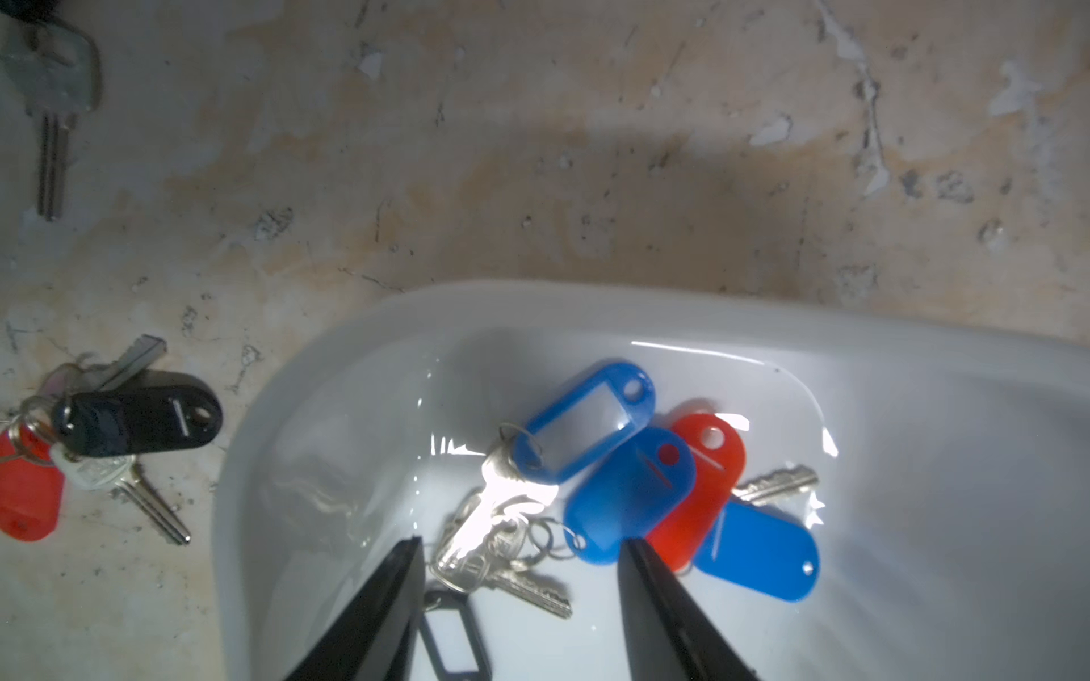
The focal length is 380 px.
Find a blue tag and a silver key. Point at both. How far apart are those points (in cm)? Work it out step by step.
Blue tag: at (645, 478), depth ≈ 11.0 cm
Silver key: at (785, 483), depth ≈ 12.1 cm
Gap in the image plane ≈ 4.9 cm
Depth gap = 12.1 - 11.0 = 1.1 cm
Straight-line distance = sqrt(gap in the image plane^2 + depth gap^2) = sqrt(4.9^2 + 1.1^2) = 5.0 cm
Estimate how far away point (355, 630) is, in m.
0.065
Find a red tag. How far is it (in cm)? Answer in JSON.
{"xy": [679, 535], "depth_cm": 11.0}
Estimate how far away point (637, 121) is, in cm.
10.4
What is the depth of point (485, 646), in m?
0.143
